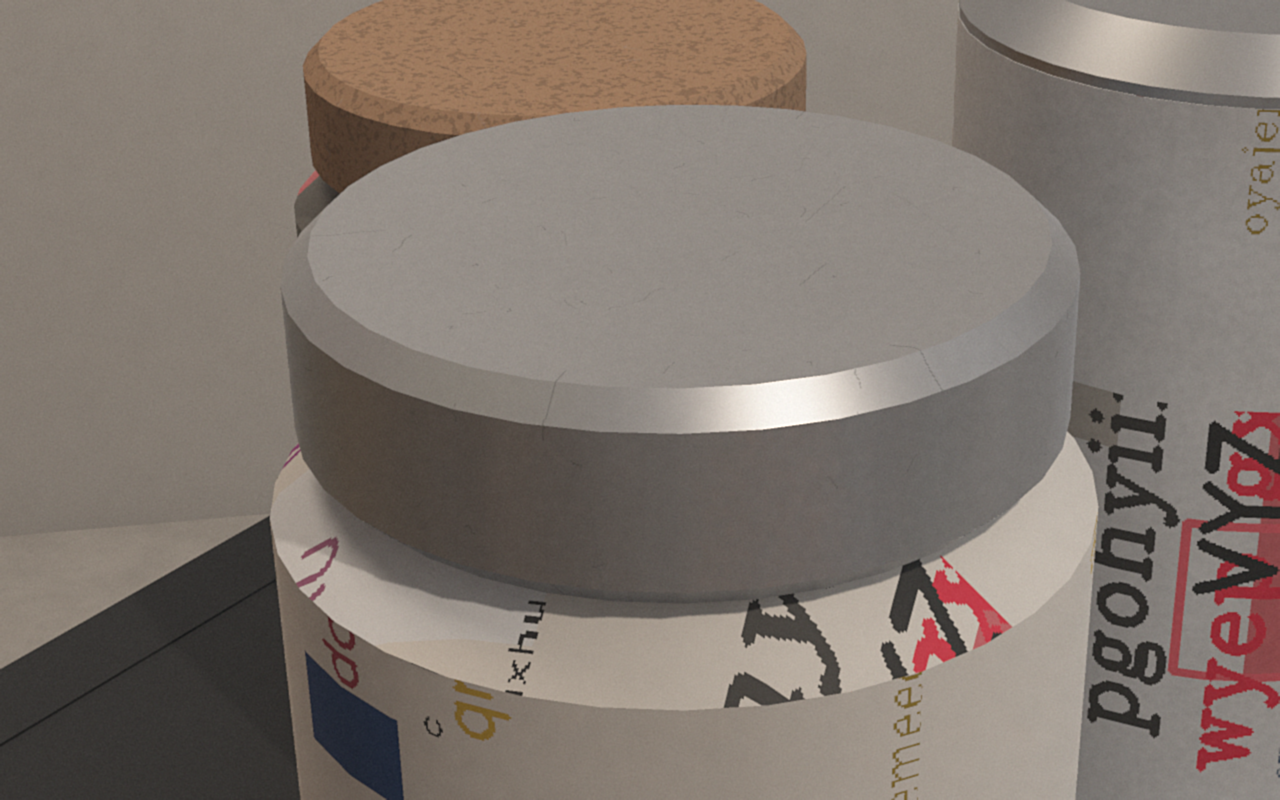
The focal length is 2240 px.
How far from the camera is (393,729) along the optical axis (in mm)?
148

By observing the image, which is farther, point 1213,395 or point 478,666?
point 1213,395

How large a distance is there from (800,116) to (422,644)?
5.7cm

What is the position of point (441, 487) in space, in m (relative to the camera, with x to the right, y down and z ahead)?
(-0.012, 0.005, 0.140)

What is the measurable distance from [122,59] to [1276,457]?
237.1 centimetres

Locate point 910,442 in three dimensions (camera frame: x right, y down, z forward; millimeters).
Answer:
(17, 3, 137)

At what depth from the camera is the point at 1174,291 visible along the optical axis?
0.189 metres

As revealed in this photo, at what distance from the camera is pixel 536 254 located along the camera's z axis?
0.153 meters

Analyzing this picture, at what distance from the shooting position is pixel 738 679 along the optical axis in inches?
5.49

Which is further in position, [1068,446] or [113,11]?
[113,11]

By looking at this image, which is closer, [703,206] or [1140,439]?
[703,206]

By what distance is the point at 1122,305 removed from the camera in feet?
0.630

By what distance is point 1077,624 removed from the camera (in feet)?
0.514

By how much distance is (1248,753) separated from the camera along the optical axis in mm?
207

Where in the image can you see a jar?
(684, 469)

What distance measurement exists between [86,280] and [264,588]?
2270mm

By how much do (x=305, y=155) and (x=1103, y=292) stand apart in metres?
2.387

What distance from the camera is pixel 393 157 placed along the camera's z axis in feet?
0.833
